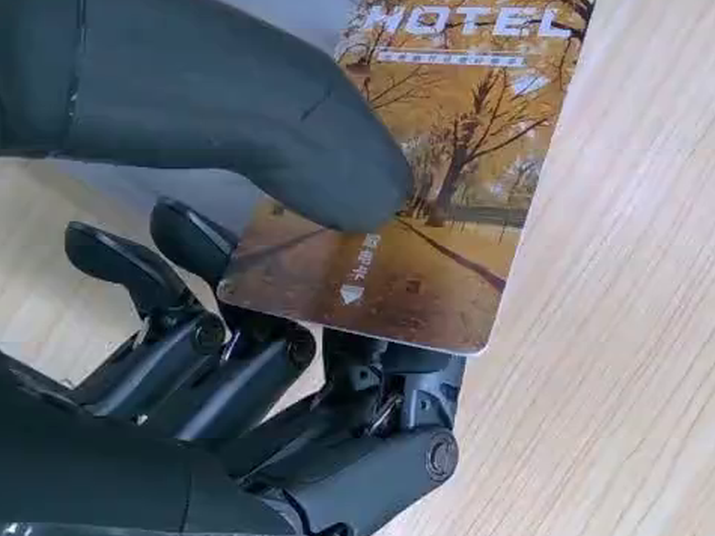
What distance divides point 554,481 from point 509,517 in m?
0.021

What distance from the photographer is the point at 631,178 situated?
8.95 inches

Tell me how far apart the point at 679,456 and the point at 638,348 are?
4.8cm

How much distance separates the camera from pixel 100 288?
204 millimetres

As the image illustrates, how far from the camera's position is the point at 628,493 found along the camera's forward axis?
238mm

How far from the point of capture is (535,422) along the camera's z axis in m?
0.230

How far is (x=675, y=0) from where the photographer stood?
22.3 cm

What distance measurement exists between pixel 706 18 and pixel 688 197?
6.3 cm

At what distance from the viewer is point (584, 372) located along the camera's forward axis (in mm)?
231

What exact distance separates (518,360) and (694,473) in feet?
0.291

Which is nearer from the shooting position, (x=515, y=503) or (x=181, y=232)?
(x=181, y=232)

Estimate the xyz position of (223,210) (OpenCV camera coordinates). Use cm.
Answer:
(-4.0, -1.7, 20.0)

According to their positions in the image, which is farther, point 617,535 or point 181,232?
point 617,535

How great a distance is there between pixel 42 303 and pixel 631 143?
20.1cm

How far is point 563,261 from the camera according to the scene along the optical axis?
226 millimetres

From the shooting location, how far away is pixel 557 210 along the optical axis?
0.224 metres

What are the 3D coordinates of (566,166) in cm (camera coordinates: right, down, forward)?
(7.3, -3.5, 22.4)

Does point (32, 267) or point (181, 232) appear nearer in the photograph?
point (181, 232)

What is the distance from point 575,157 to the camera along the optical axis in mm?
224

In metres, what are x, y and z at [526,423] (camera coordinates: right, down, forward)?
(0.061, 0.056, 0.229)

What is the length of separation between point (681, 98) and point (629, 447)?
12.9 cm
